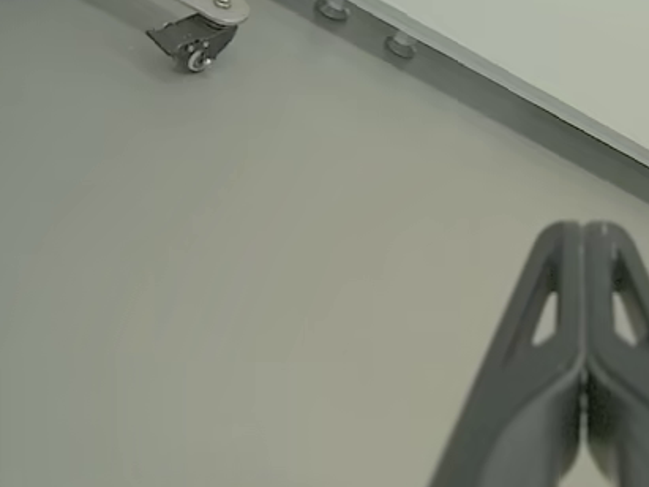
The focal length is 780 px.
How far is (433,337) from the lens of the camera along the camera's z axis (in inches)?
26.55

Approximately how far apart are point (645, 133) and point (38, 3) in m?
0.605

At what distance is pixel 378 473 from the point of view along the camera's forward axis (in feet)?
1.935

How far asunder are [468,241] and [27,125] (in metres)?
0.381

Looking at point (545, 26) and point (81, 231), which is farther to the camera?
point (545, 26)

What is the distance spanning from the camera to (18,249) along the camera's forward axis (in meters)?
0.631

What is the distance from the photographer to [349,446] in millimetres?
598

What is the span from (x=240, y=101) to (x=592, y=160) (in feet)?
1.351

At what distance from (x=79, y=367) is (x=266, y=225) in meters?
0.186

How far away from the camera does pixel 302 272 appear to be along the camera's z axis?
68.2cm

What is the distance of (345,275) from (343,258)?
0.057 ft

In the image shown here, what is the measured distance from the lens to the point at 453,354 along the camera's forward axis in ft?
2.193

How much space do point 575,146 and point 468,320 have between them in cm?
33.0

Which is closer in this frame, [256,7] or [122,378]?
[122,378]

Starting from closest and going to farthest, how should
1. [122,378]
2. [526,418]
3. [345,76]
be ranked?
[526,418], [122,378], [345,76]

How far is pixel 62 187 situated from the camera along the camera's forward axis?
2.207 feet

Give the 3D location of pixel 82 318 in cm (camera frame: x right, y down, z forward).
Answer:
(-16.1, 5.1, 61.0)

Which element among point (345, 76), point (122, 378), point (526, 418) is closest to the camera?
point (526, 418)

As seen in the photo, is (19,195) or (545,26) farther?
(545,26)

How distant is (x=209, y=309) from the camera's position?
640 mm

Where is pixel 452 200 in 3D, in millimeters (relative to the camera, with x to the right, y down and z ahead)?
(128, -44, 783)

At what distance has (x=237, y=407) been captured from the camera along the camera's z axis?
597 millimetres

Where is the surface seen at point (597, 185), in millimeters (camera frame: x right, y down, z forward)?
(316, -67, 868)
